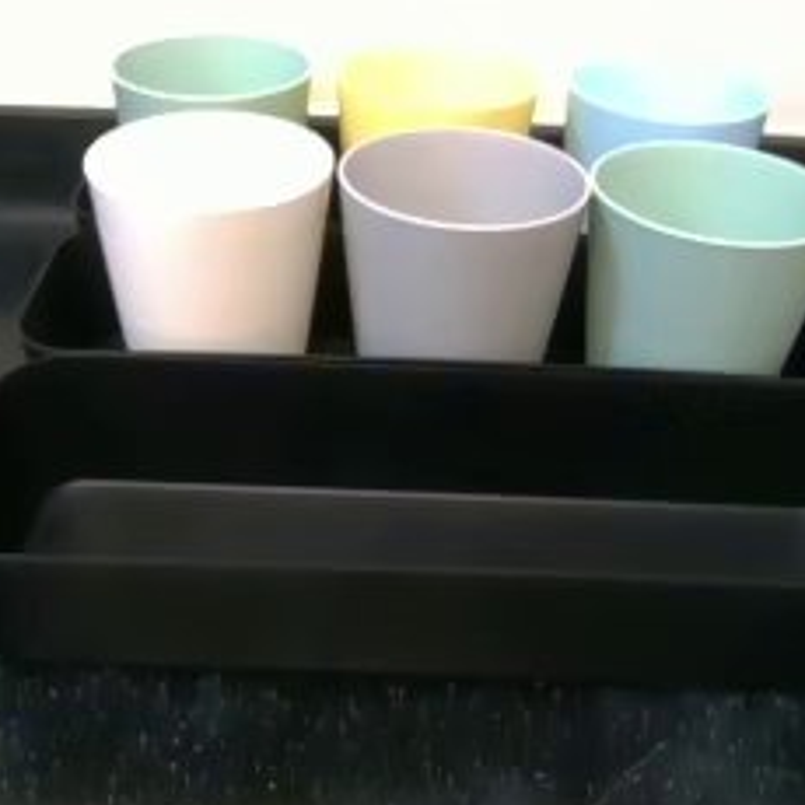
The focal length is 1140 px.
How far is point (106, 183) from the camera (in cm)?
36.3
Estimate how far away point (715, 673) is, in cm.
29.0
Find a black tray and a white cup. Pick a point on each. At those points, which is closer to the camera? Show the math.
Black tray: pixel (222, 512), depth ≈ 34.6 cm
White cup: pixel (215, 180), depth ≈ 39.0 cm
Compare the depths: 34.6 < 39.0
Answer: black tray
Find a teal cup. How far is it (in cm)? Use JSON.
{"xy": [712, 250], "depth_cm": 33.0}
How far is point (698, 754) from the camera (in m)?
0.278
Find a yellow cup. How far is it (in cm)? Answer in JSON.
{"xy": [414, 89], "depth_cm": 45.4}
